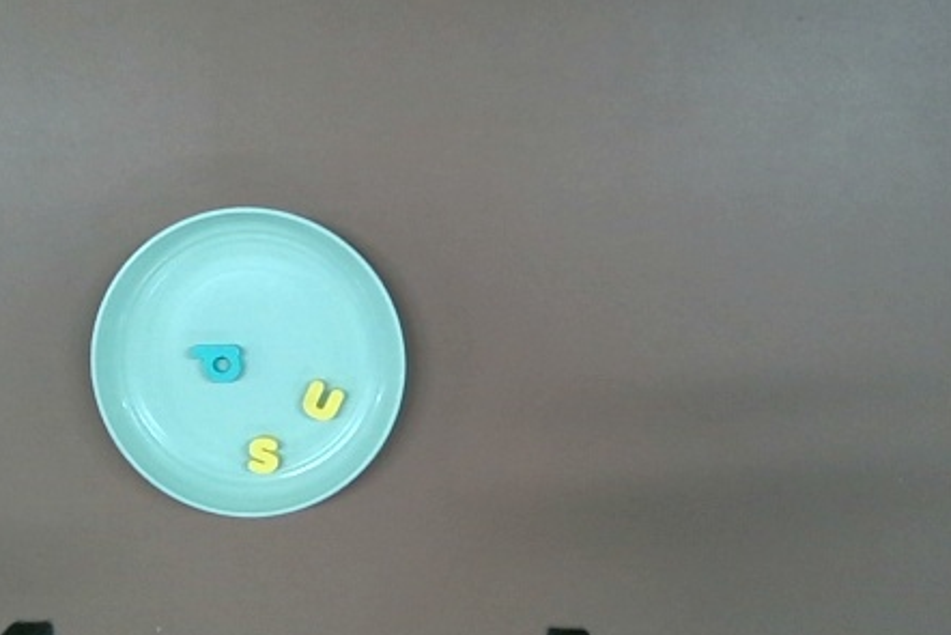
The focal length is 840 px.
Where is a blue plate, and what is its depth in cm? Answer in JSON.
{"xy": [239, 308], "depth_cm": 54.5}
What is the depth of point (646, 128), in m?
0.535
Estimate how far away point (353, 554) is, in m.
0.574
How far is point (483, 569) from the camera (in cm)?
57.7
